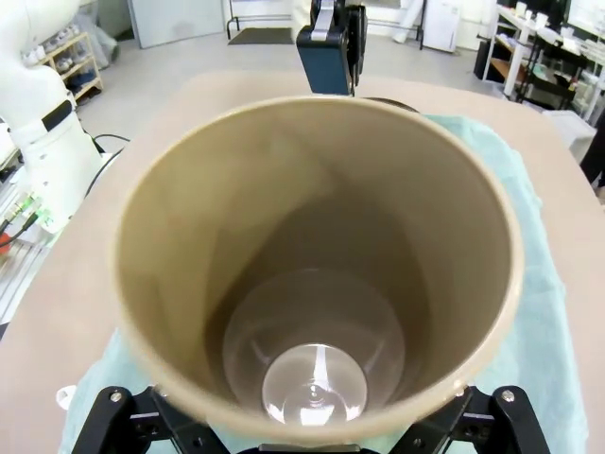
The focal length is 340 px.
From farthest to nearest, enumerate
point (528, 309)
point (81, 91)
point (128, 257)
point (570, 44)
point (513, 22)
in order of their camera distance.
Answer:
point (81, 91)
point (513, 22)
point (570, 44)
point (528, 309)
point (128, 257)

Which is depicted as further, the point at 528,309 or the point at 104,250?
the point at 104,250

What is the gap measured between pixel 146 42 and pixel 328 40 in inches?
163.58

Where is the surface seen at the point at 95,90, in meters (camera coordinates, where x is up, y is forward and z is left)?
(1.354, 2.596, 1.988)

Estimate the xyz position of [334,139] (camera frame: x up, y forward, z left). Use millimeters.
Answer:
(31, 108, -9)

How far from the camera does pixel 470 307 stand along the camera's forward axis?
0.267 ft

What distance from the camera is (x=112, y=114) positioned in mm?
2219

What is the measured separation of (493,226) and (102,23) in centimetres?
537.9

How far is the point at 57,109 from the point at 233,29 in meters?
3.707

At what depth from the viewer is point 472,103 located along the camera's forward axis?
44.4 cm

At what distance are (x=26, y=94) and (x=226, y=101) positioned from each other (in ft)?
0.959

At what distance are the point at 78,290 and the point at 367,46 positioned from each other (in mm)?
3364

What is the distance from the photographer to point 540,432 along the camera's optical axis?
0.064m

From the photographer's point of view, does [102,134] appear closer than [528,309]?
No

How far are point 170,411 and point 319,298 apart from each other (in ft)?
0.275

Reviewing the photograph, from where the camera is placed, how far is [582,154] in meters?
1.624

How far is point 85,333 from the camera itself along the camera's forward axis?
0.220 meters

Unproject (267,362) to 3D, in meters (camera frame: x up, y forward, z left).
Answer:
(-0.059, 0.151, 0.018)

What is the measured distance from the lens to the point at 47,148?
1.269 feet

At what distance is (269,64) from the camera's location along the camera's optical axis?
2.639 meters

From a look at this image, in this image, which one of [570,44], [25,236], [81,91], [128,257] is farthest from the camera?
[81,91]

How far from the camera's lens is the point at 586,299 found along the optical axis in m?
0.226

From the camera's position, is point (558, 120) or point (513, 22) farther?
point (513, 22)
